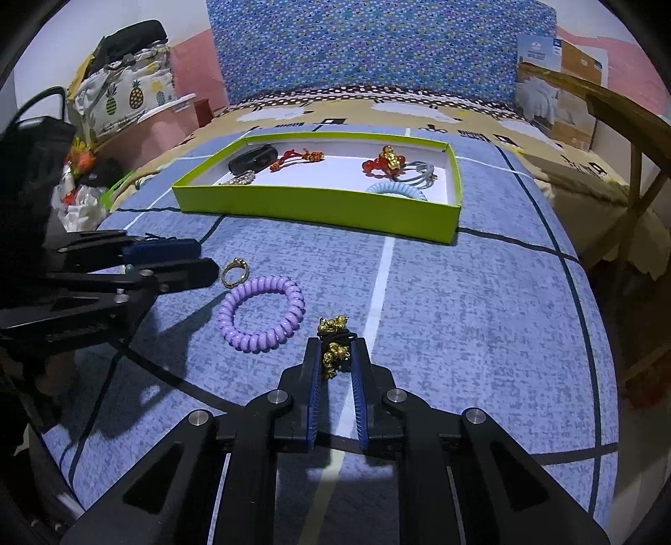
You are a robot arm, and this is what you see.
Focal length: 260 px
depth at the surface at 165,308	16 cm.
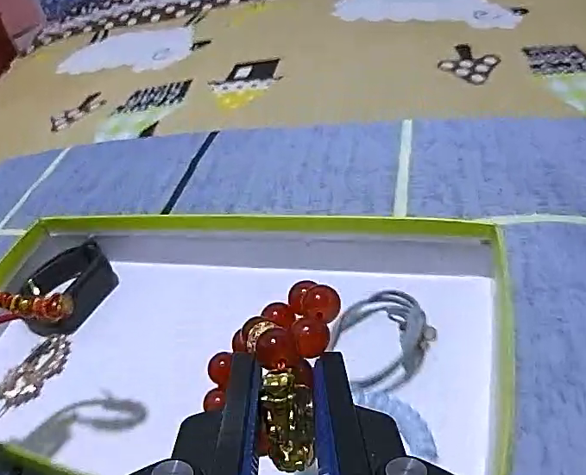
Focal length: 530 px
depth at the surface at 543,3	79 cm.
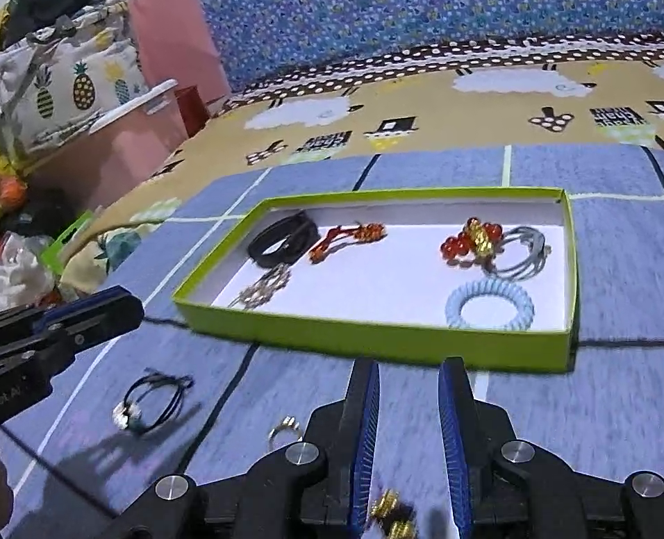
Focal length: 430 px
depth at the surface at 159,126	119 cm.
